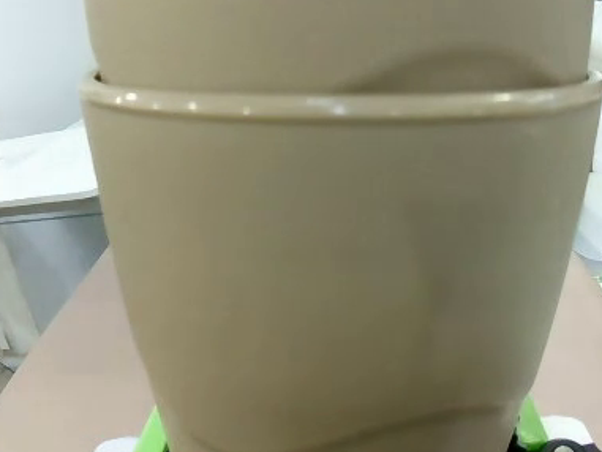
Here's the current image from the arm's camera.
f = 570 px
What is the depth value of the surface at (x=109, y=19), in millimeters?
60 mm
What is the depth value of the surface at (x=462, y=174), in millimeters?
58 mm
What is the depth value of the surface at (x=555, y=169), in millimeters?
63 mm
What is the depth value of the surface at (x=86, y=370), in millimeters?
522 mm
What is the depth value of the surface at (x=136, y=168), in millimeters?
64 mm
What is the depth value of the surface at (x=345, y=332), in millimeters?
67 mm
